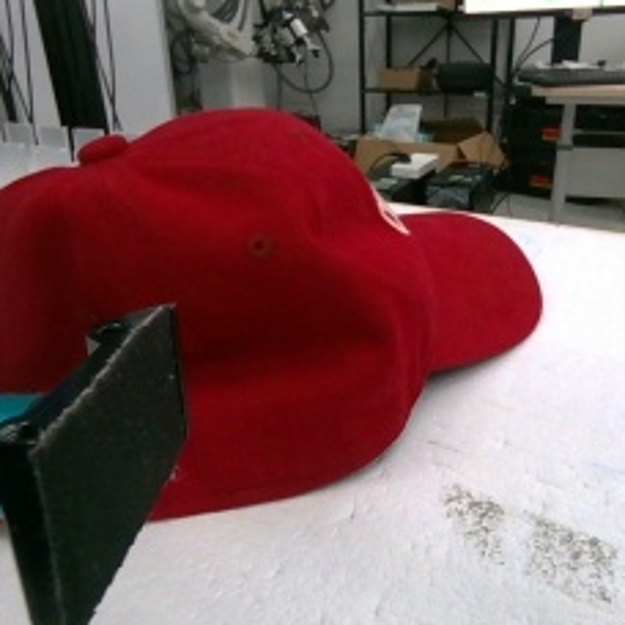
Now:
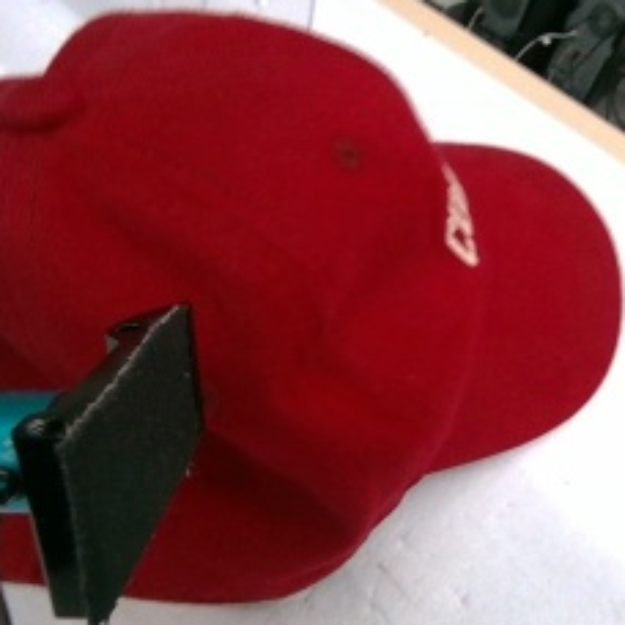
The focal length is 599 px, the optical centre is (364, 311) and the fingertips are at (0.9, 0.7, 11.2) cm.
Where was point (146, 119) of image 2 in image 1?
[173, 135]
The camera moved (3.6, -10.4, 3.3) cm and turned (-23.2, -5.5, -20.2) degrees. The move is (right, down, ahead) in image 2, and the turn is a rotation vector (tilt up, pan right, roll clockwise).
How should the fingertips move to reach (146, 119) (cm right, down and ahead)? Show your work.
In image 1: (173, 135)
Lens distortion: small
Corrected for the turn = (173, 135) rotated by (23.2, 5.5, 20.2) degrees = (331, -236)
Parallax in y = -236 - 119 = -355 px
Pixels from centre = -236 - 311 = -547 px
Depth = (focal length * move down - pixels from centre * move ahead) / parallax = (599 * (-10.4) - (-547) * 3.3) / (-355) = (-6229.6 - (-1805.1)) / (-355) = -4424.5 / (-355) = 12.5 cm
Right of the camera = (x - centre x) * depth / focal length = (146 - 364) * 12.5 / 599 = -4.5 cm
Down from the camera = (y - centre y) * depth / focal length = (119 - 311) * 12.5 / 599 = -4.0 cm
From the fingertips = (right, down, depth) - fingertips = (-4.5, -4.0, 12.5) - (0.9, 0.7, 11.2) = (-5.4, -4.7, 1.3) cm
Is that point where the fingertips would close? no
